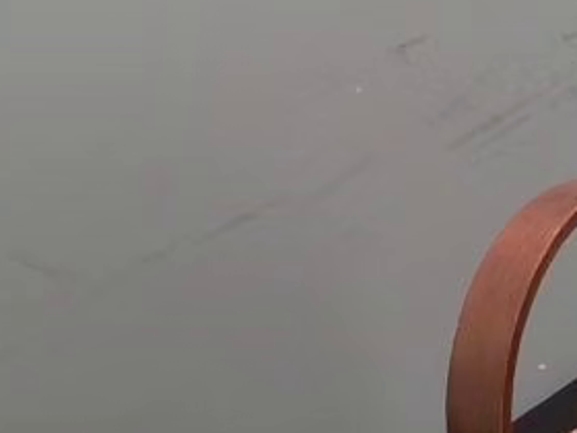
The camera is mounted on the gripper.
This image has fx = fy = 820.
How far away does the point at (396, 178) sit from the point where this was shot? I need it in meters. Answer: Around 0.437 meters.
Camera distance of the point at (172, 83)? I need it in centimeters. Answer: Around 39.5 centimeters.
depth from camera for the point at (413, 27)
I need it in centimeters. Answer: Around 42.7 centimeters.
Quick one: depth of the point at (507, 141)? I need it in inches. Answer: Around 17.9 inches.
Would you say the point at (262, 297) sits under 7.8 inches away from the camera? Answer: Nope.
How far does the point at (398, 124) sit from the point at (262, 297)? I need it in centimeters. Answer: Around 11.5 centimeters.
